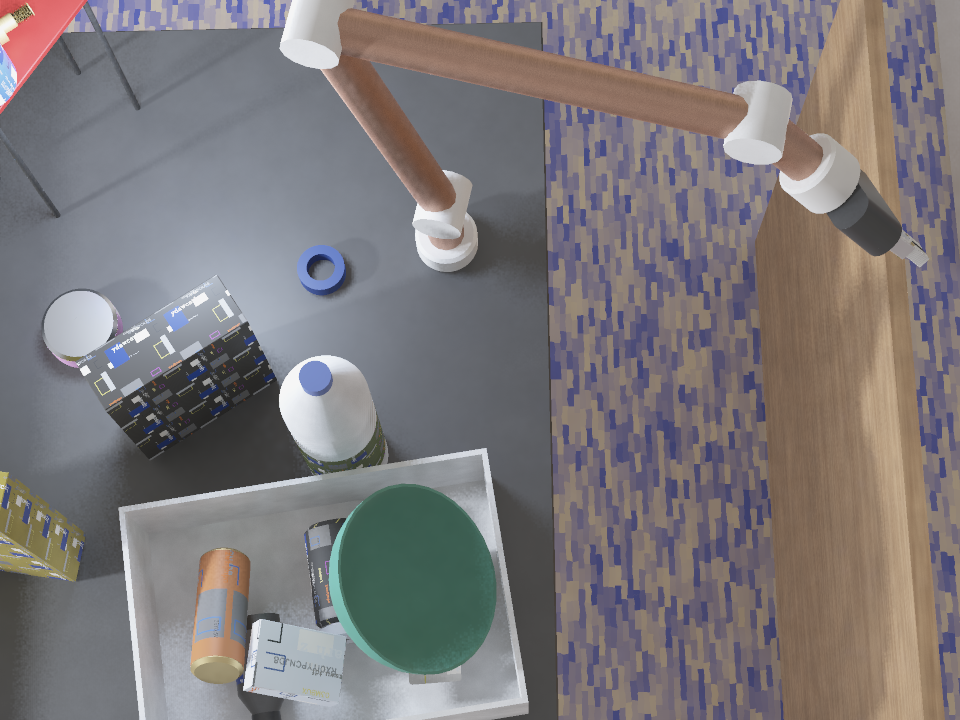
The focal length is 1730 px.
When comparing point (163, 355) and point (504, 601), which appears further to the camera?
point (504, 601)

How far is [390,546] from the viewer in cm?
175.3

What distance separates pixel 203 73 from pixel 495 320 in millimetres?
461

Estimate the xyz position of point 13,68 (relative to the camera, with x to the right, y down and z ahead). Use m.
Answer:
(-0.463, -0.289, 1.713)

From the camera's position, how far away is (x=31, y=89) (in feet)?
6.67

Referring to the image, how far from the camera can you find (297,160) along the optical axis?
6.550 ft

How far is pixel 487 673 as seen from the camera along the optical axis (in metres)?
1.82

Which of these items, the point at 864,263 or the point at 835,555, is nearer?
the point at 864,263

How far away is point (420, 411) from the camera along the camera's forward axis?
1905 mm

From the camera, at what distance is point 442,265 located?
1.93 meters

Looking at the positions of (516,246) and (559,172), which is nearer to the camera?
(516,246)

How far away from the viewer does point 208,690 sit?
1.82 metres

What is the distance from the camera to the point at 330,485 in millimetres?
1791

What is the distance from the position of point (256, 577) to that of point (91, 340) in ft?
1.05

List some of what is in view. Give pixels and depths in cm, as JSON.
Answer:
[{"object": "box", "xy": [295, 663], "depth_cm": 172.7}]

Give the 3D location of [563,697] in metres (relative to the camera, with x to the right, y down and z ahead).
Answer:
(0.125, 0.504, 2.580)

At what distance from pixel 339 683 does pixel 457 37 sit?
26.10 inches

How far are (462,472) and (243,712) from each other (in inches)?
13.41
